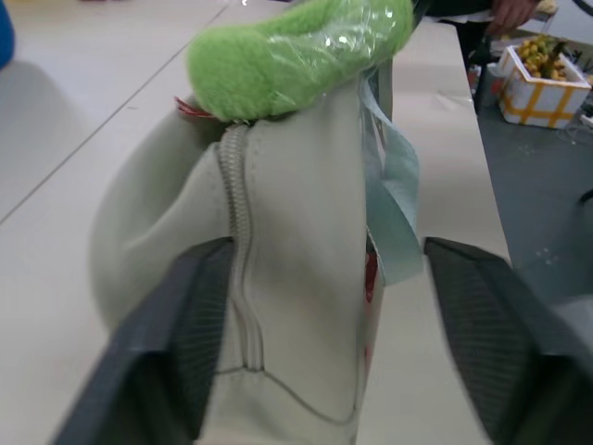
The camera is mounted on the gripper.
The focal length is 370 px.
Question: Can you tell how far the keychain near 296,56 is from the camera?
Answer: It's 100 mm away.

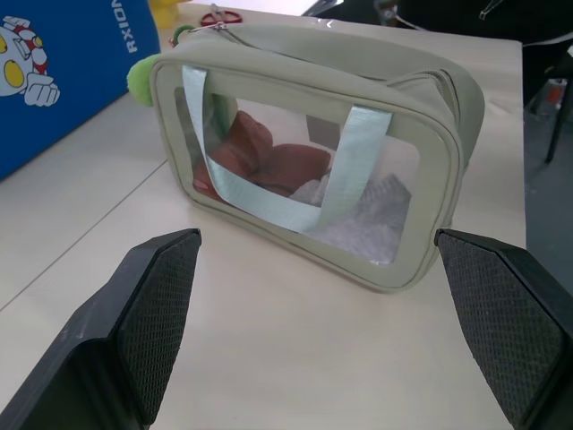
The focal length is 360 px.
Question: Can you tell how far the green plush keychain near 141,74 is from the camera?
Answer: It's 291 mm away.

